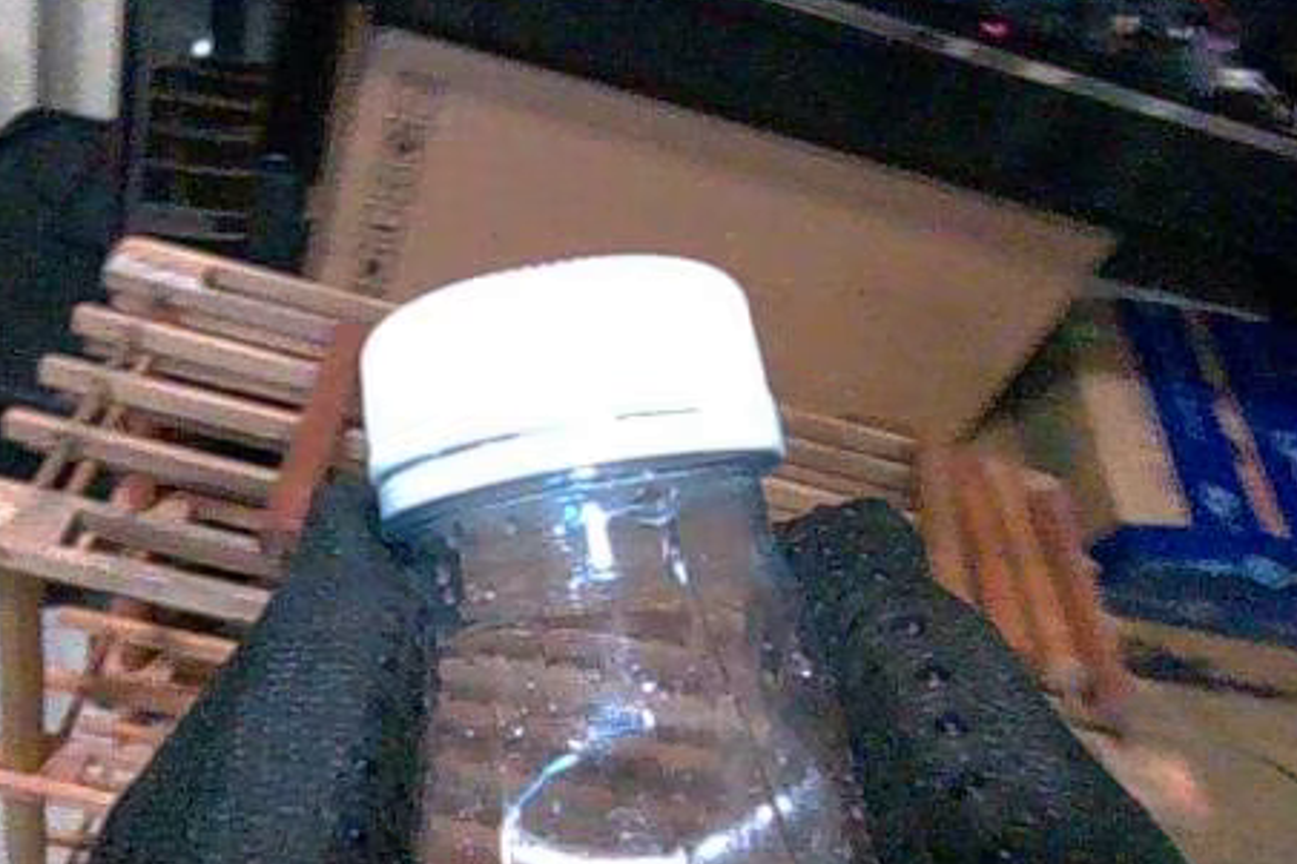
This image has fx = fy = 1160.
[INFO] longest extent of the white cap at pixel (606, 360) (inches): 1.1
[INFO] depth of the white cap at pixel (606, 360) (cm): 7.8
